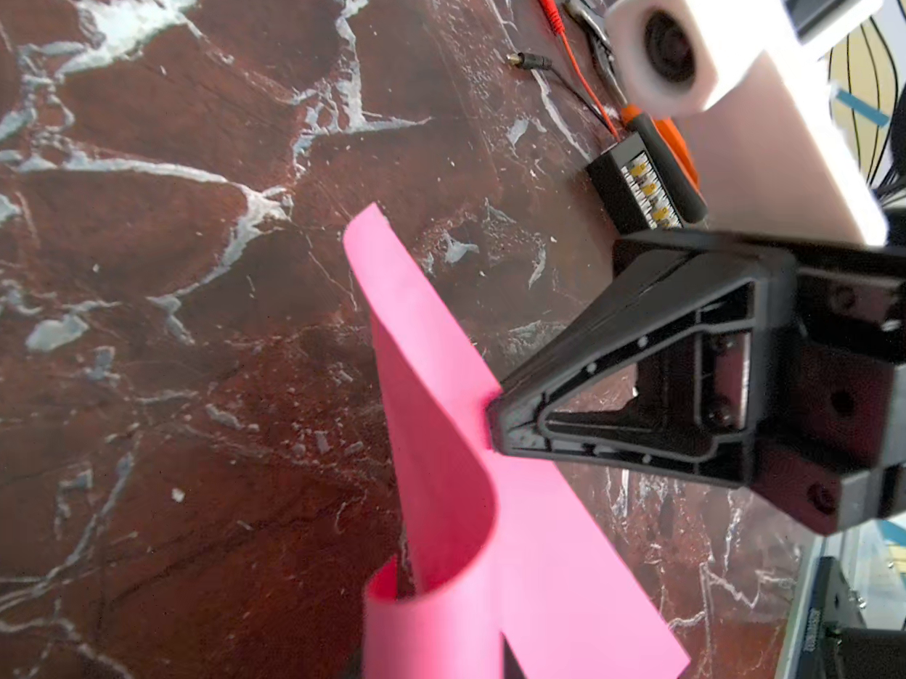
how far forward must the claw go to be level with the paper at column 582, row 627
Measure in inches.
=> 1.4 in
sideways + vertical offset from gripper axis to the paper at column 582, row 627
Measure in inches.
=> right 1.8 in / down 1.6 in
